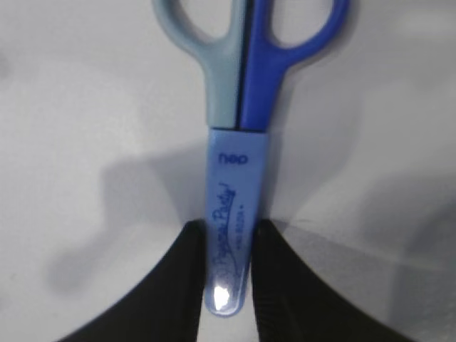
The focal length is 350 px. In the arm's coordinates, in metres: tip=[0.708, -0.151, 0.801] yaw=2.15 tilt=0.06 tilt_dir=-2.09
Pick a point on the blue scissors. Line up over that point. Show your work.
Blue scissors: pixel (239, 178)
Going straight down, the gripper lands at: (226, 231)
Gap right in the image ≈ 0.004 m
Gap up in the image ≈ 0.024 m
Image right, in the arm's axes = (cos(yaw), sin(yaw)) = (cos(2.15), sin(2.15)) = (-0.547, 0.837)
Image up, in the arm's axes = (-sin(yaw), cos(yaw)) = (-0.837, -0.547)
Move = gap right × image right + gap up × image up = 0.004 × (-0.547, 0.837) + 0.024 × (-0.837, -0.547) = (-0.022, -0.010) m
New position = tip + move = (0.708, -0.151) + (-0.022, -0.010) = (0.686, -0.161) m
Length of the move = √((-0.022)² + (-0.010)²) = 0.024 m
Already lined up (within 0.02 m)? 0.024 ≥ 0.02, so no
